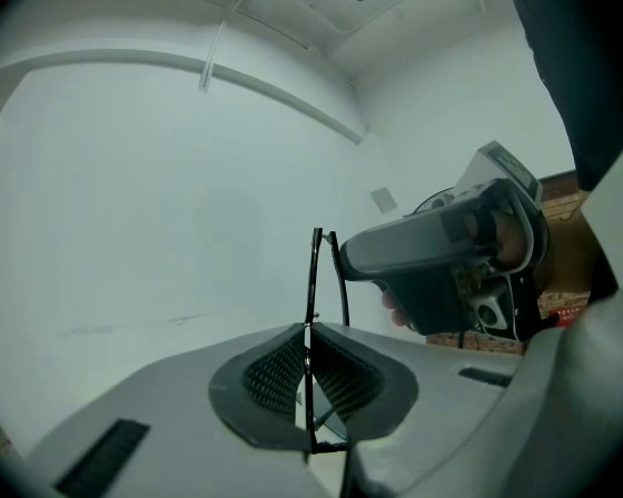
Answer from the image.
How far does the surface at [240, 236] sit from the surface at [371, 315], in mm?
Answer:
901 millimetres
How far does the surface at [226, 127] sit from the surface at [240, 171], in mm?
Answer:
220 millimetres
How far does the surface at [377, 310] sit from the surface at [223, 282], in mm?
Answer:
974 millimetres
